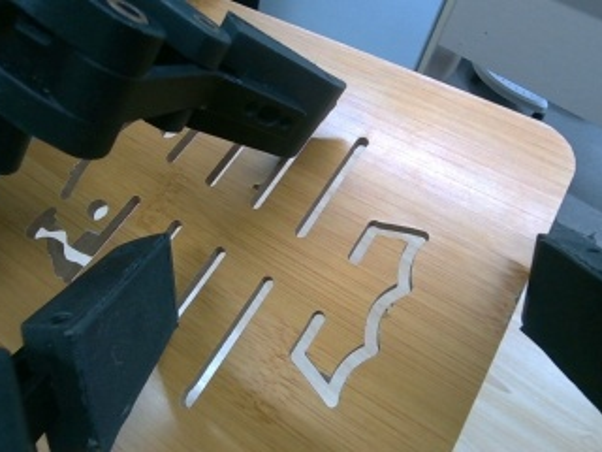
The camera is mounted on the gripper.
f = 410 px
### Measure the straight-line distance from the point at (576,144) to the point at (335,226). Measure in cm.
Approx. 207.1 cm

### Measure the straight-line distance from the point at (529,321) to the point at (32,255). Measure in cm.
Approx. 11.7 cm

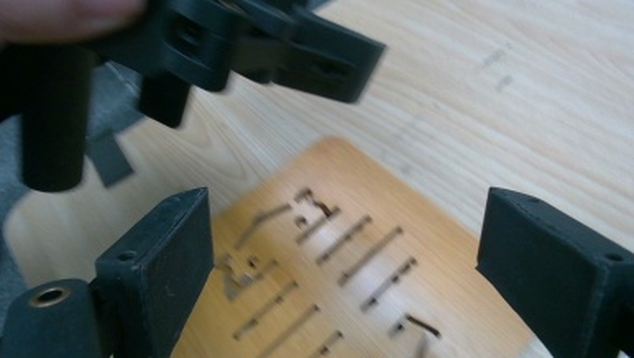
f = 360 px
### Measure the straight-line distance from the point at (324,127) to the point at (334,220). Measure in cm.
Approx. 7.5 cm

### Measure the straight-line distance from the point at (483,206) to the point at (404,311). Measure in cm.
Approx. 7.6 cm

